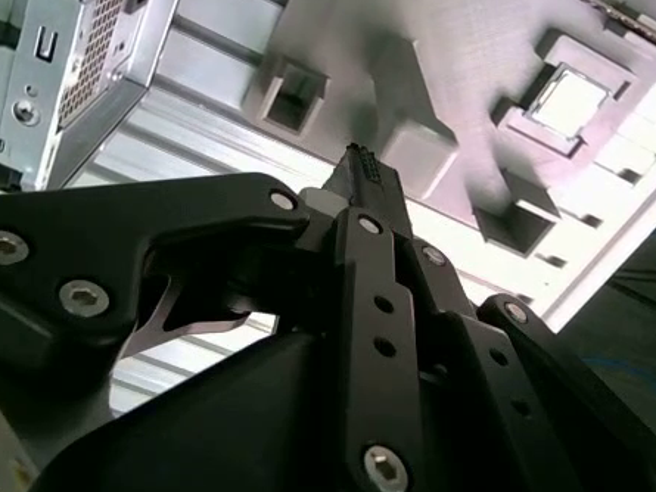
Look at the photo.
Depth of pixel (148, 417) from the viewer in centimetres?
6.7
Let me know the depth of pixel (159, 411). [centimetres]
6.9
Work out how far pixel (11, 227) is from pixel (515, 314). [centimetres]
9.7
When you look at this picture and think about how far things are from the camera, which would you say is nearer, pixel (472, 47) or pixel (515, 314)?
pixel (515, 314)
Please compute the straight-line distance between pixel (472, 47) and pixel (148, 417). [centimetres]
32.5
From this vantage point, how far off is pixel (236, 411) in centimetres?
7.3
